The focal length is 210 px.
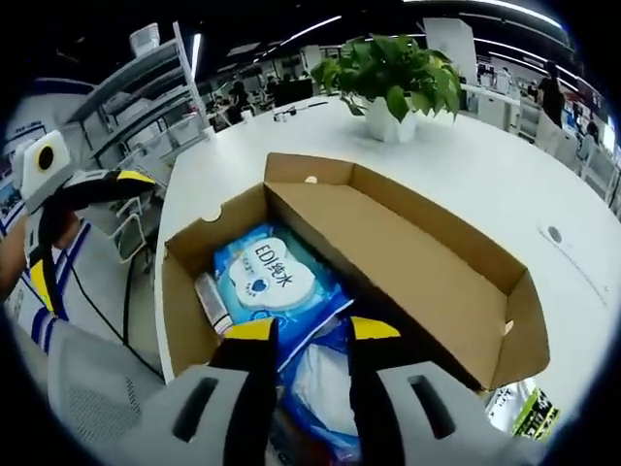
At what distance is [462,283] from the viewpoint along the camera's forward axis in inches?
5.61

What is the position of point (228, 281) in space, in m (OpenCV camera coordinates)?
(-0.091, 0.057, 0.207)

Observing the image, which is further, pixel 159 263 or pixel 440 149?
pixel 440 149

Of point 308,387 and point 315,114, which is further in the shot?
point 315,114

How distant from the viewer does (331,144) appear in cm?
52.7

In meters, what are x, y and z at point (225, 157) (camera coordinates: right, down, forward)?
(-0.321, -0.267, 0.682)

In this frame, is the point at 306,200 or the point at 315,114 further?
the point at 315,114

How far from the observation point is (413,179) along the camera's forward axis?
0.34m

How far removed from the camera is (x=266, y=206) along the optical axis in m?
0.26

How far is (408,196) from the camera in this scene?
0.808ft

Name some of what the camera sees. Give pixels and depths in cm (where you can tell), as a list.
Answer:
- small green-and-black printed packet (519, 413)
- blue soft pack (266, 277): 18.8 cm

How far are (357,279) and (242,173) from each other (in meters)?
0.48

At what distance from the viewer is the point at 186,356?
11.9 cm

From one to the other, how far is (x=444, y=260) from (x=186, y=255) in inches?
11.92

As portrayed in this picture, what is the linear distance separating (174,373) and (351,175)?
342 mm

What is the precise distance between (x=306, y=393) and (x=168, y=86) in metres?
3.97

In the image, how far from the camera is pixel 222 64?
4.19 m

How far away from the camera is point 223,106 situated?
4416 mm
